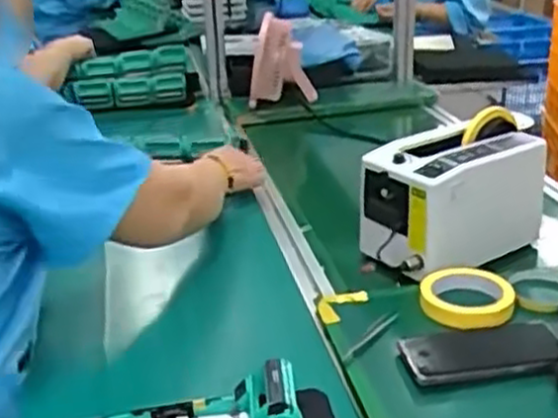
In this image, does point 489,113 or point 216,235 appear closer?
point 489,113

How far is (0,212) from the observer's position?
72.9 cm

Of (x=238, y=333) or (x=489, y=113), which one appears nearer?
(x=489, y=113)

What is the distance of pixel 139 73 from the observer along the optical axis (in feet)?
5.627

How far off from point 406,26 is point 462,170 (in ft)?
3.799

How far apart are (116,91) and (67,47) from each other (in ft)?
0.527

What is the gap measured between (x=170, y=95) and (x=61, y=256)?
104.4 centimetres

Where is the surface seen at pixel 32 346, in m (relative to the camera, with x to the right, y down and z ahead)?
(-0.266, 0.148, 0.840)

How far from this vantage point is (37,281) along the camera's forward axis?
2.669ft

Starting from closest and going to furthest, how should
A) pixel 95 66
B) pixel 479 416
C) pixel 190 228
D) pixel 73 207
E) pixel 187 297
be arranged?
pixel 479 416 < pixel 73 207 < pixel 190 228 < pixel 187 297 < pixel 95 66

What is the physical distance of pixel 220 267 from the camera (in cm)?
121.6

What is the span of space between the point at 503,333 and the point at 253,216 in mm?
519

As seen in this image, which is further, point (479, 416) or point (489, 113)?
point (489, 113)

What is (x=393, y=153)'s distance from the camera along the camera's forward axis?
999 mm

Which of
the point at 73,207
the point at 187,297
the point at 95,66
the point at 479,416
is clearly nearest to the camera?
the point at 479,416

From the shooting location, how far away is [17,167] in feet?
2.483

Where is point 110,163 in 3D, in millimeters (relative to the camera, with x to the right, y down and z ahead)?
(-182, -49, 833)

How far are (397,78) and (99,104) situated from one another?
31.01 inches

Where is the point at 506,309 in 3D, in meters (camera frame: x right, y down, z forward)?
(0.247, 0.110, 0.818)

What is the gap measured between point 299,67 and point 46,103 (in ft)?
3.861

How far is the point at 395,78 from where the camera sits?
2.035 m

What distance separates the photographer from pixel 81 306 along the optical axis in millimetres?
983

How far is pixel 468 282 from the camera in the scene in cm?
87.9
